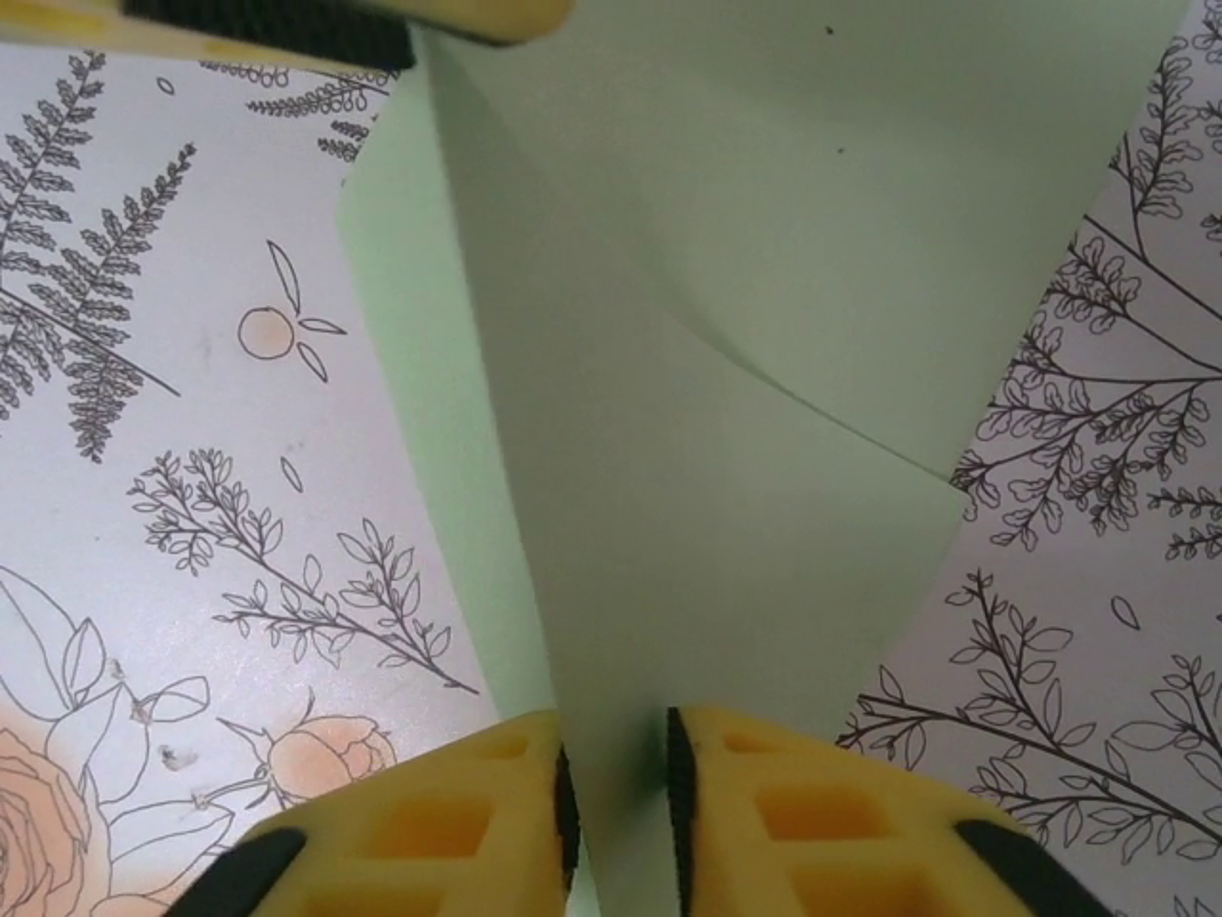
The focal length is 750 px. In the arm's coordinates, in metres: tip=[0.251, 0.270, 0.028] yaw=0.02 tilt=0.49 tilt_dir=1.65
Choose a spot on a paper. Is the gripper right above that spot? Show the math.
Paper: pixel (850, 182)
Where the gripper would land: (627, 714)
Gap right in the picture ≈ 0.034 m
Gap up in the picture ≈ 0.075 m
Picture right, in the arm's axes = (cos(yaw), sin(yaw)) = (cos(0.02), sin(0.02)) = (1.000, 0.020)
Picture up, in the arm's axes = (-sin(yaw), cos(yaw)) = (-0.020, 1.000)
Move = gap right × picture right + gap up × picture up = 0.034 × (1.000, 0.020) + 0.075 × (-0.020, 1.000) = (0.033, 0.076) m
Target = tip + move = (0.251, 0.270) + (0.033, 0.076) = (0.284, 0.346) m
Length of the move = √(0.033² + 0.076²) = 0.083 m
Lined up (within 0.02 m)? 0.083 ≥ 0.02, so no
